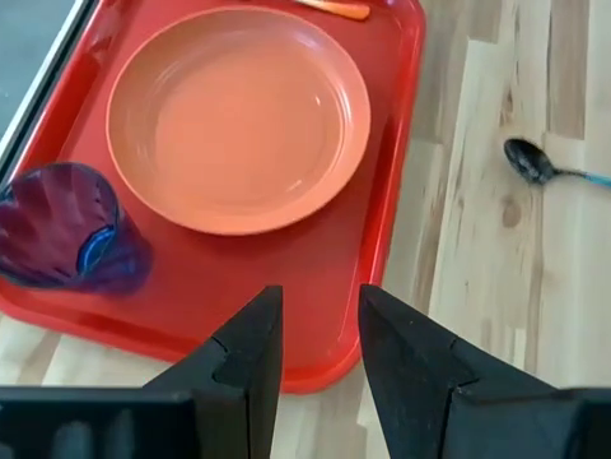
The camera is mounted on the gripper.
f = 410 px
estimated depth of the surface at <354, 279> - 0.38 m
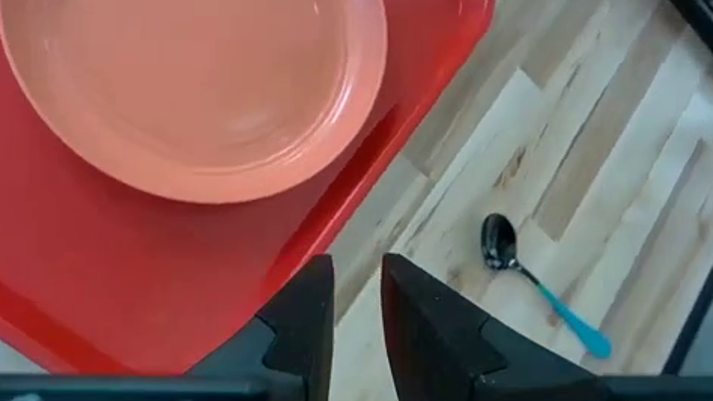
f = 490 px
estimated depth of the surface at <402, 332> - 0.09 m
